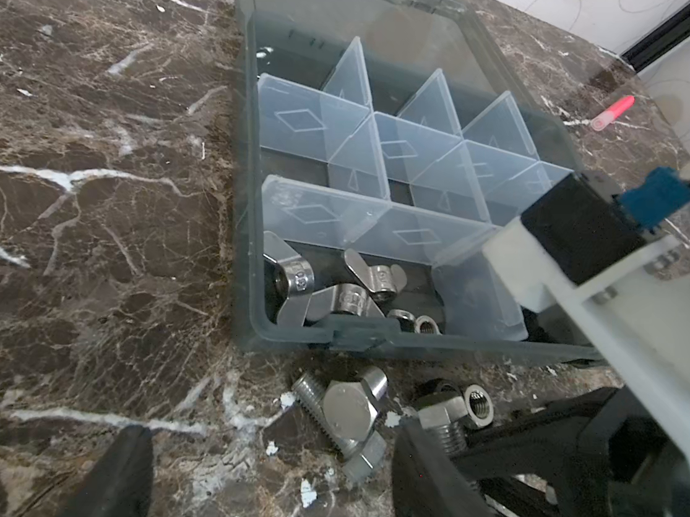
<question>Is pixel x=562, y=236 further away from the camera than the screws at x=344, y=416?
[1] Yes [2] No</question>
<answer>2</answer>
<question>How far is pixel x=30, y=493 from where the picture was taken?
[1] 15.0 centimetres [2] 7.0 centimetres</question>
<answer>1</answer>
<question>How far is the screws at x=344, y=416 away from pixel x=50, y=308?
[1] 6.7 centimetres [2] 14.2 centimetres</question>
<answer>2</answer>
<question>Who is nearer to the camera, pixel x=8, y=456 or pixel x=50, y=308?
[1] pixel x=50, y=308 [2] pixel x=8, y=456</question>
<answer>2</answer>
